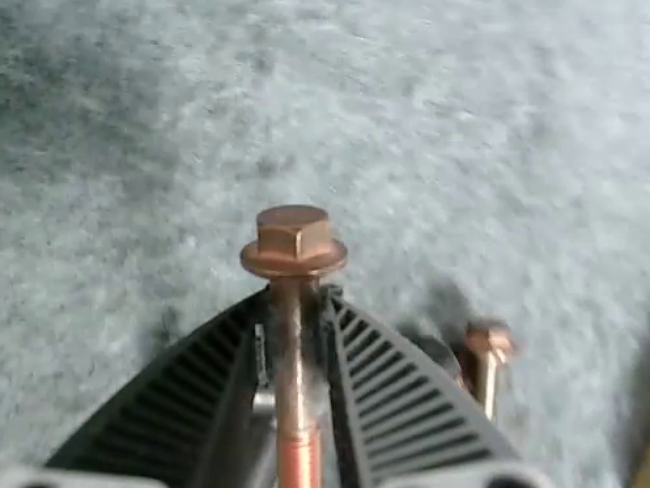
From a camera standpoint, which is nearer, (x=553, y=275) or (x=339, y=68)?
(x=339, y=68)

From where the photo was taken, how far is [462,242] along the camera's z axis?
235 mm

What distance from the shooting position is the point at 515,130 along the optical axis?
0.829 feet

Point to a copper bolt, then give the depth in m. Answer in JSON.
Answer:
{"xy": [294, 245], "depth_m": 0.106}

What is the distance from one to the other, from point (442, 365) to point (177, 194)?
0.109 metres

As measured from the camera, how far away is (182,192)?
183 millimetres

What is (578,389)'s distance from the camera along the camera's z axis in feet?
0.854

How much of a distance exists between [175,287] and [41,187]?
0.048m

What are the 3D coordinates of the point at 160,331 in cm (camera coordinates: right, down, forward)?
(-5.0, 2.7, 17.7)

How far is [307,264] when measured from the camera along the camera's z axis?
107 millimetres

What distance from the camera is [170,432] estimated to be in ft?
0.295

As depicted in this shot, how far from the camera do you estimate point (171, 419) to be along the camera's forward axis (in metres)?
0.093

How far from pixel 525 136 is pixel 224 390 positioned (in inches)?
7.81

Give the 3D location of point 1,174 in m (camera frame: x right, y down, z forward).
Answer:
(-0.089, -0.019, 0.159)

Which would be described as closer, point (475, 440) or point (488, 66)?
point (475, 440)

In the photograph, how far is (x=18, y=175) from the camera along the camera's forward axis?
0.529 ft

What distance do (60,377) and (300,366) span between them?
8.4cm

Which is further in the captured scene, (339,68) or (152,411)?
(339,68)
